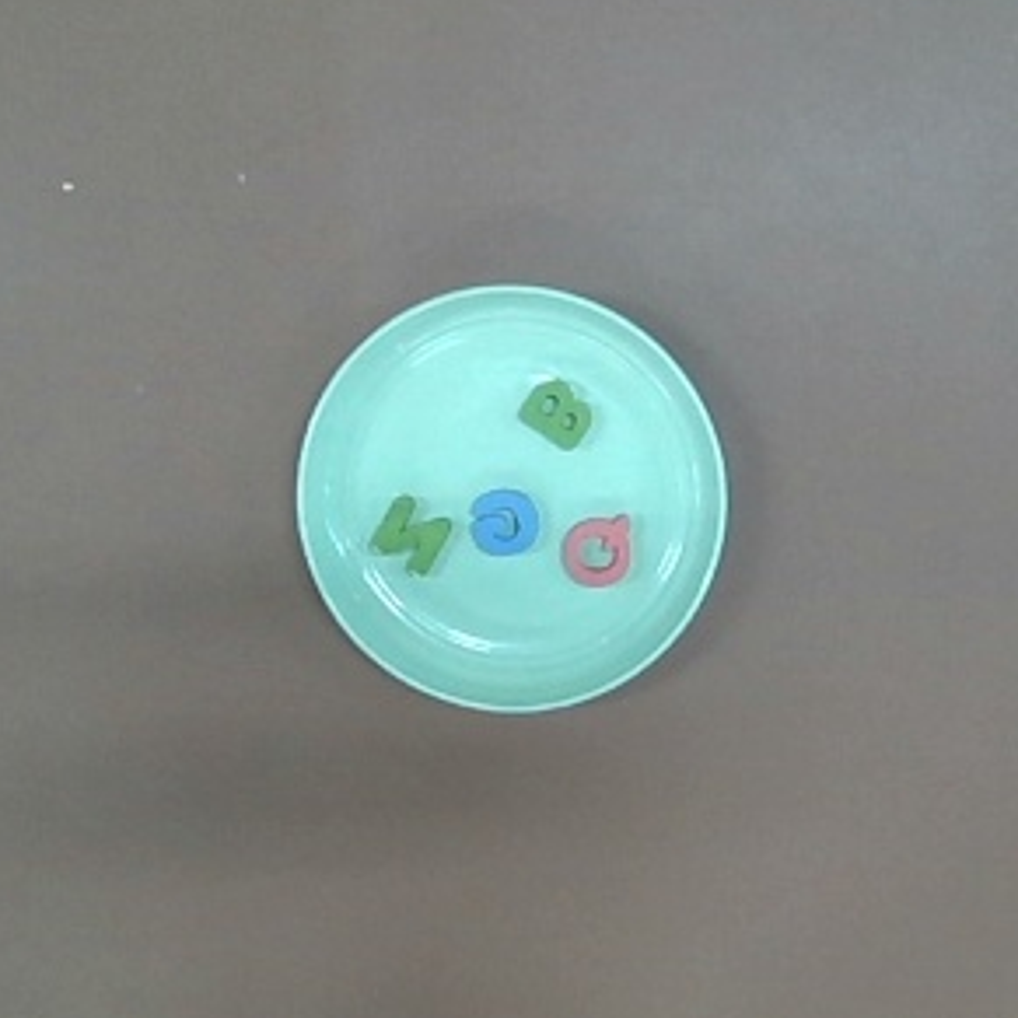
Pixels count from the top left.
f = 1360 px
object width the mint green plate: 0.197 metres
the mint green plate depth: 0.644 metres
